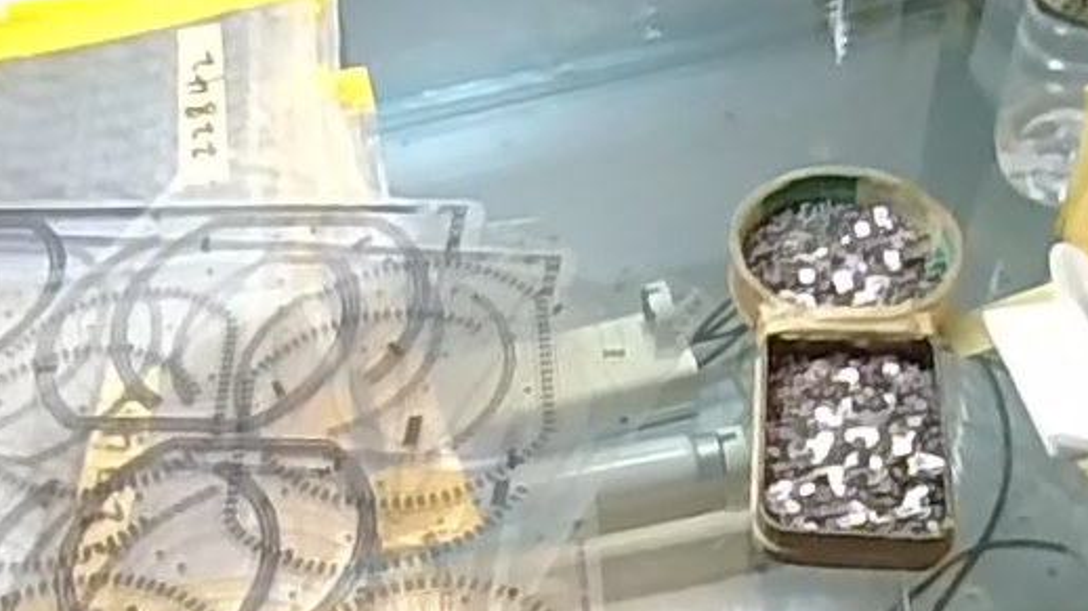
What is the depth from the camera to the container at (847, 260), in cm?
48.1
